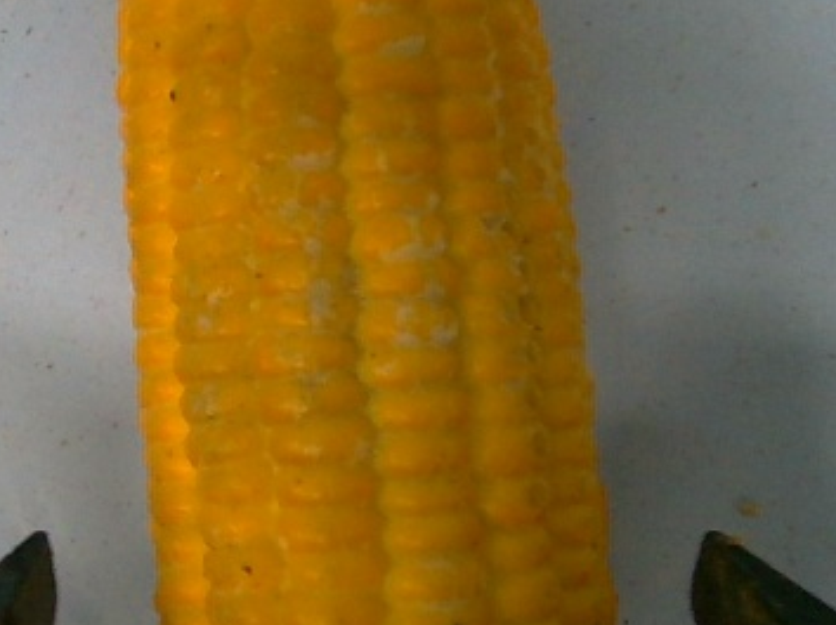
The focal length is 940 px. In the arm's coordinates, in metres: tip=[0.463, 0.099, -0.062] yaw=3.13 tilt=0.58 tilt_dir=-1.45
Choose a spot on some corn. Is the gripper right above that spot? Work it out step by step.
Corn: pixel (362, 362)
Going straight down, the gripper lands at: (353, 556)
Offset right in the picture ≈ 0.000 m
Offset up in the picture ≈ 0.020 m
Picture right, in the arm's axes = (cos(yaw), sin(yaw)) = (cos(3.13), sin(3.13)) = (-1.000, 0.012)
Picture up, in the arm's axes = (-sin(yaw), cos(yaw)) = (-0.012, -1.000)
Move = offset right × picture right + offset up × picture up = 0.000 × (-1.000, 0.012) + 0.020 × (-0.012, -1.000) = (0.000, -0.020) m
Goal = tip + move = (0.463, 0.099) + (0.000, -0.020) = (0.463, 0.079) m
Length of the move = √(0.000² + (-0.020)²) = 0.02000 m
Lined up (within 0.02 m)? 0.02000 ≥ 0.02, so no
